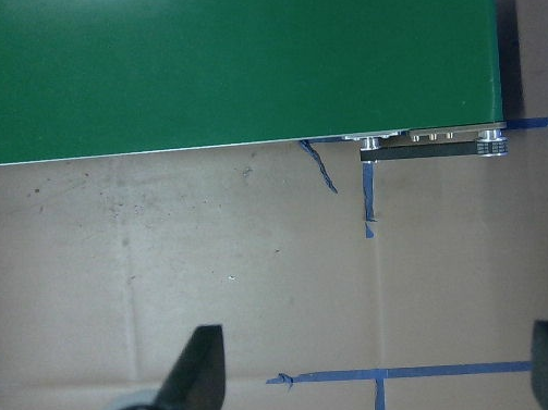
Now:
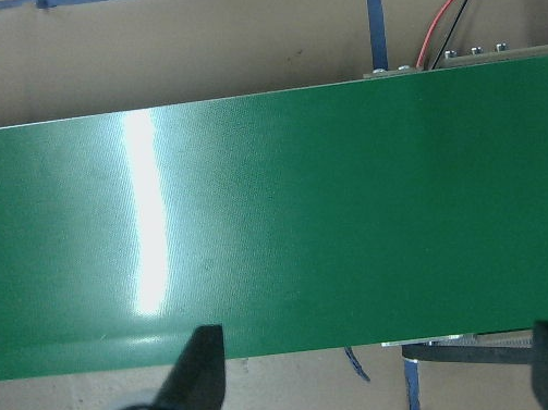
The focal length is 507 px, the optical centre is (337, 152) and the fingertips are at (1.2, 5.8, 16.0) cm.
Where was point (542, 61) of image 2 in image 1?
out of view
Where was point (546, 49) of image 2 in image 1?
out of view
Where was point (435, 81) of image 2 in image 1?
out of view
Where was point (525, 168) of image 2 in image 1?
[447, 16]
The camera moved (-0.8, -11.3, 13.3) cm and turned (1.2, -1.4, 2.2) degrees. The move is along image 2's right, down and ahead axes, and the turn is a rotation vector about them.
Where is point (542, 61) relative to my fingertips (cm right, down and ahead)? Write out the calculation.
Match in image 1: out of view, so can't triangulate
Depth ≈ 27.3 cm
Right of the camera = (x − centre x) × depth / focal length = (542 − 337) × 27.3 / 507 = 11.0 cm
Down from the camera = (y − centre y) × depth / focal length = (61 − 152) × 27.3 / 507 = -4.9 cm
Offset = (right, down, depth) − fingertips = (11.0, -4.9, 27.3) − (1.2, 5.8, 16.0) = (9.8, -10.7, 11.3) cm
Between the fingers? no
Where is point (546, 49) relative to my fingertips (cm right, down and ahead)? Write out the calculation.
Match in image 1: out of view, so can't triangulate
Depth ≈ 27.3 cm
Right of the camera = (x − centre x) × depth / focal length = (546 − 337) × 27.3 / 507 = 11.3 cm
Down from the camera = (y − centre y) × depth / focal length = (49 − 152) × 27.3 / 507 = -5.5 cm
Offset = (right, down, depth) − fingertips = (11.3, -5.5, 27.3) − (1.2, 5.8, 16.0) = (10.1, -11.3, 11.3) cm
Between the fingers? no
